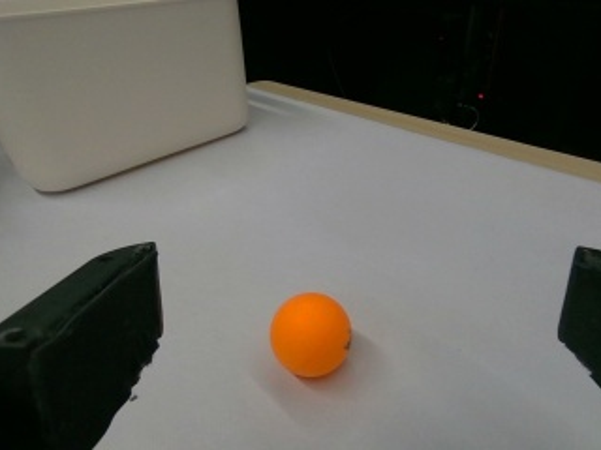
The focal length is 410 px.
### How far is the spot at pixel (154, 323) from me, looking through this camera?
The camera is 8.7 centimetres from the spot at pixel (154, 323).

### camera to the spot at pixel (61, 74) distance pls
I'd estimate 33.8 centimetres.

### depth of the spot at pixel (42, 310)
Approximately 6.5 centimetres.

